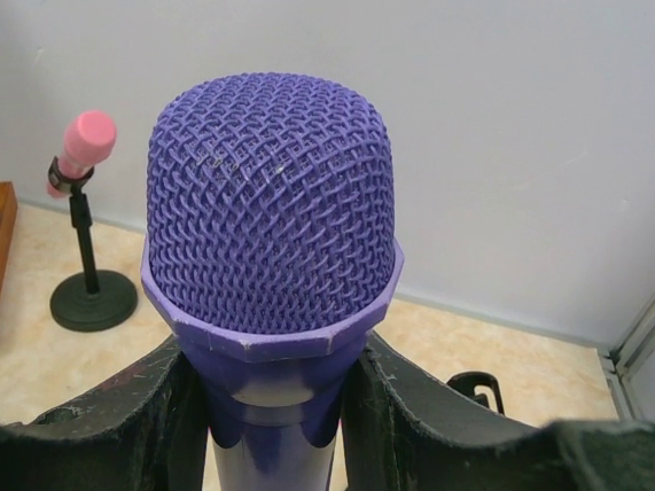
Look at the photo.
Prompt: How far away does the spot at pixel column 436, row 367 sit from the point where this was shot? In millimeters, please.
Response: 666

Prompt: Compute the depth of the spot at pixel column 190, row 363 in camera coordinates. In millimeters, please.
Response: 98

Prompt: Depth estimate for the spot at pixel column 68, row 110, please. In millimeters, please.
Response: 741

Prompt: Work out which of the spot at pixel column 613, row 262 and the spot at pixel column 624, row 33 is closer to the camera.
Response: spot at pixel column 624, row 33

